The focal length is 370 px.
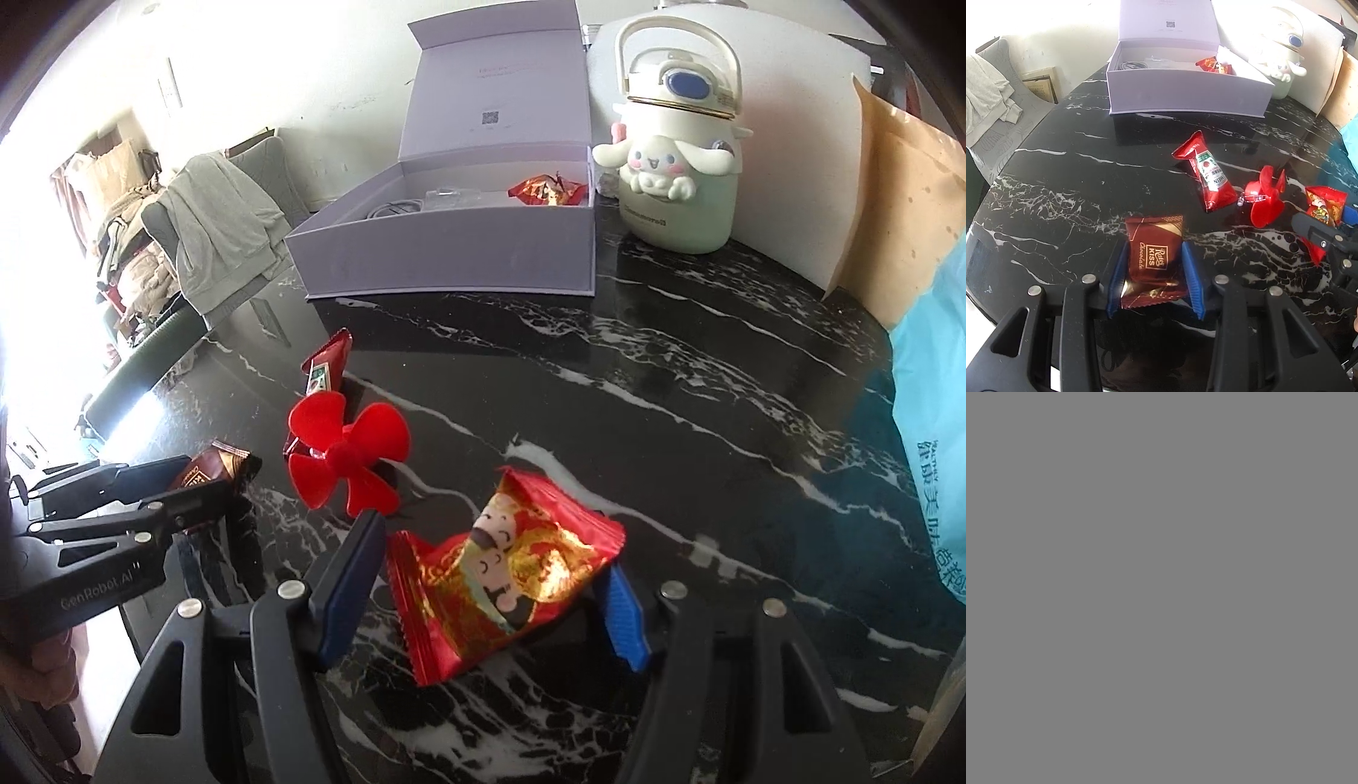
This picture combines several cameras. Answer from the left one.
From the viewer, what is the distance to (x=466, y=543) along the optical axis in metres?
0.100

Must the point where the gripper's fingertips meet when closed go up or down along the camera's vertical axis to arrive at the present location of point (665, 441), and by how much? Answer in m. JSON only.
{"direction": "up", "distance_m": 0.026}

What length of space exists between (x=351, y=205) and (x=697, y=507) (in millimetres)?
363

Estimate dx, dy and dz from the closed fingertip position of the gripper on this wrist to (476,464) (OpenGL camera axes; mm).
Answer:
(-3, 17, -23)

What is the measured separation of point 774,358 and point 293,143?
1.276m

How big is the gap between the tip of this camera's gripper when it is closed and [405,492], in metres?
0.038

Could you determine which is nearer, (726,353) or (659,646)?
(659,646)

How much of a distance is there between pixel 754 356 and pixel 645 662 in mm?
184

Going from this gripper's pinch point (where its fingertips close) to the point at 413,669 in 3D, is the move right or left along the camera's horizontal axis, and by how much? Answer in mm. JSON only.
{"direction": "left", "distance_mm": 23}

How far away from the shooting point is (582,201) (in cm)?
27.5

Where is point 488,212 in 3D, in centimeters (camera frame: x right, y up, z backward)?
(0.5, 11.7, -19.0)

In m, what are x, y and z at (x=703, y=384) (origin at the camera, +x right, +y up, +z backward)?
(0.111, 0.017, -0.160)

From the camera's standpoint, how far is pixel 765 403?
0.477 feet

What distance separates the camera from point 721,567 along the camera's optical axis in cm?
10.6

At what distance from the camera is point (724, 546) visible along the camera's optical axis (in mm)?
111

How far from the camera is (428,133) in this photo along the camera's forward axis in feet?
1.127

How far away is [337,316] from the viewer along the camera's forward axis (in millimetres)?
247

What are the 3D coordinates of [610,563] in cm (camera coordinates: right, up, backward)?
(3.4, -3.8, -8.7)

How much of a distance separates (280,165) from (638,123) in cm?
100.0

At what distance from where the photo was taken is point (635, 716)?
0.264ft

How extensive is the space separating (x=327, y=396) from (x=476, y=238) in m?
0.135

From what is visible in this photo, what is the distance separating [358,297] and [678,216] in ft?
0.801

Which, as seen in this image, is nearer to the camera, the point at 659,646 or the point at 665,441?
the point at 659,646

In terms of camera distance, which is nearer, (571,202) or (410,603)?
(410,603)

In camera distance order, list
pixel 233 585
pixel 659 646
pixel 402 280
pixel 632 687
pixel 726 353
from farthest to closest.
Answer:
pixel 402 280, pixel 726 353, pixel 233 585, pixel 632 687, pixel 659 646

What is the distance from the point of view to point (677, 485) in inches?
5.14

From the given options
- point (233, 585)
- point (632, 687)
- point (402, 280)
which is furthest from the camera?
point (402, 280)
